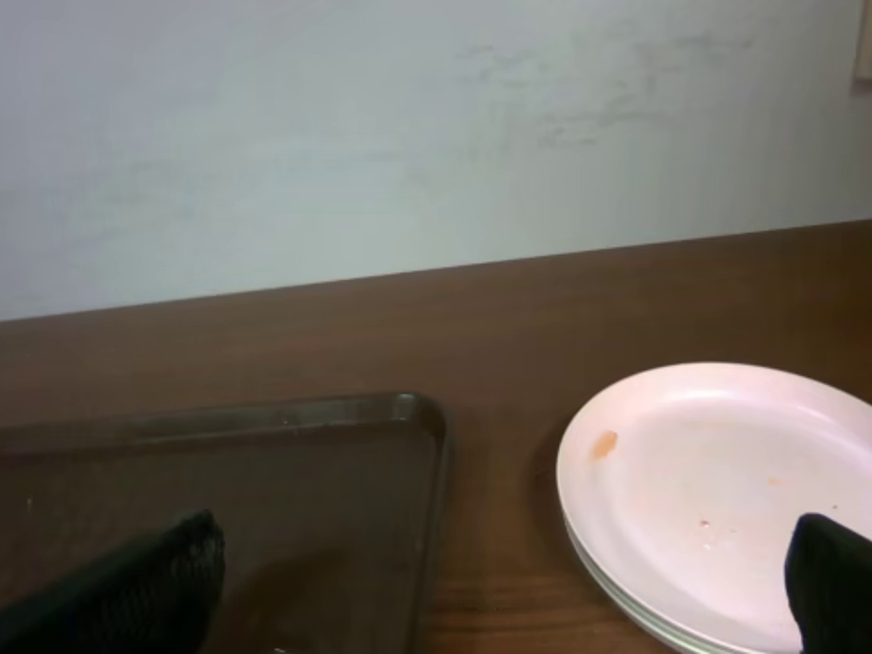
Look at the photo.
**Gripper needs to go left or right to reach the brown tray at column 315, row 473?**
Left.

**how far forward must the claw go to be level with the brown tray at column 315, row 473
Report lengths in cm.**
22.2 centimetres.

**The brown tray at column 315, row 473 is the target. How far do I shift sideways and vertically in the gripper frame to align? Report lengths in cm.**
11.7 centimetres left, 16.5 centimetres down.

